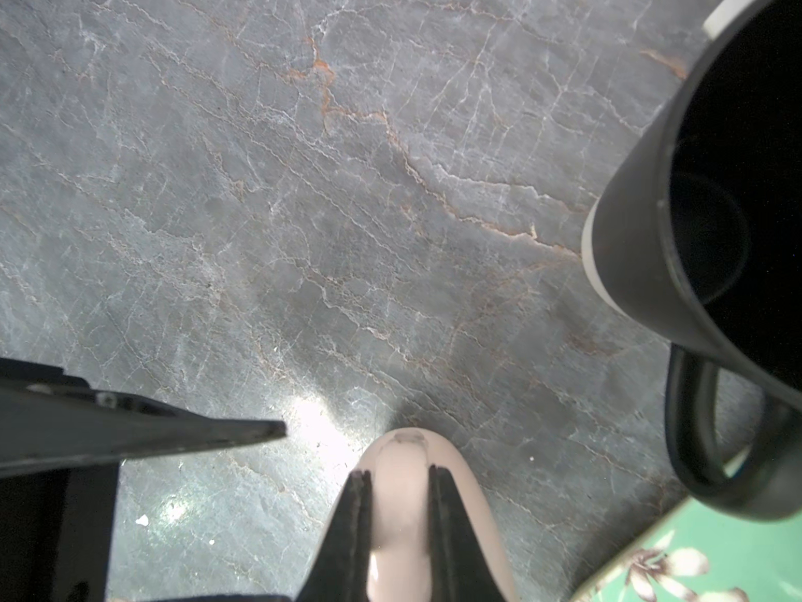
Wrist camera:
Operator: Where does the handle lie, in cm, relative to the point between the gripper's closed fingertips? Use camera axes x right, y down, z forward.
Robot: (9.2, -1.7, -1.5)
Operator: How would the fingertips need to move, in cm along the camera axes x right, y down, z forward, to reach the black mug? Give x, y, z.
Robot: (14.8, -7.2, 5.3)
